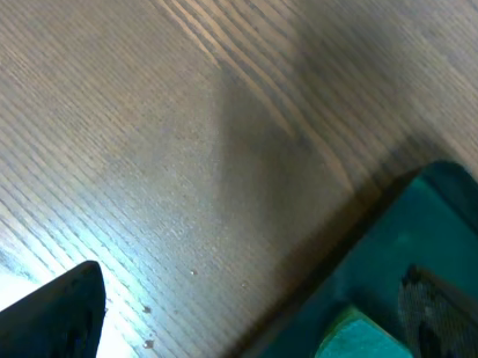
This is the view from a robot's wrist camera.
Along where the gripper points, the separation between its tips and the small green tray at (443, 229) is 159 mm.
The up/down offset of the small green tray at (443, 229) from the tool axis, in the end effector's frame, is 108 mm down.
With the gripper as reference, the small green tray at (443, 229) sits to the right.
